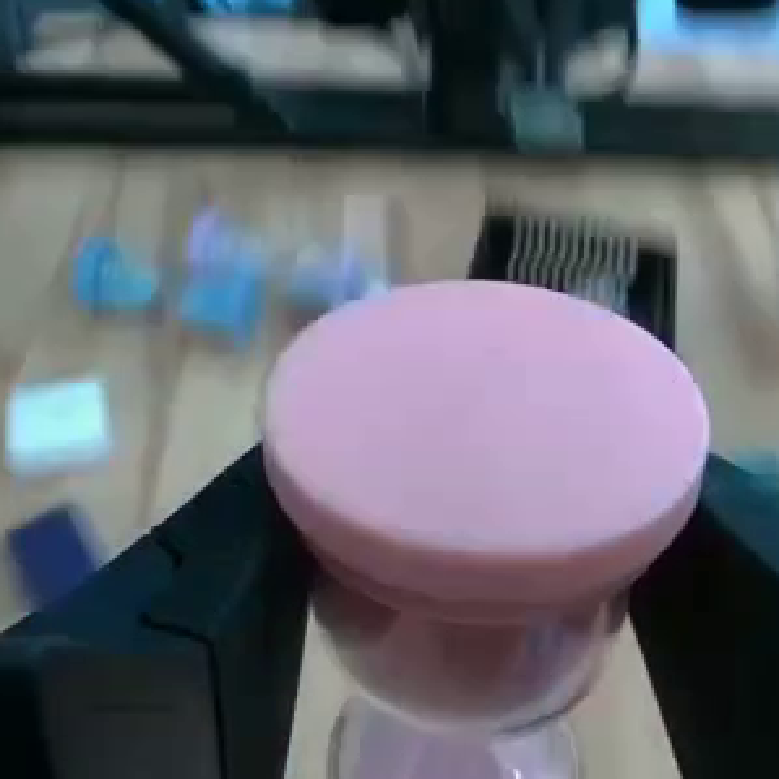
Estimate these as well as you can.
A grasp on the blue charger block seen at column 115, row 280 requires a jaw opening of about 0.047 meters.
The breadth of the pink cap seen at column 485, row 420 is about 0.039 meters.
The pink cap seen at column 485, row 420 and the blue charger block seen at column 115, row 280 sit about 0.451 meters from each other.
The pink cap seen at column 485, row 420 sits 0.077 meters from the camera.
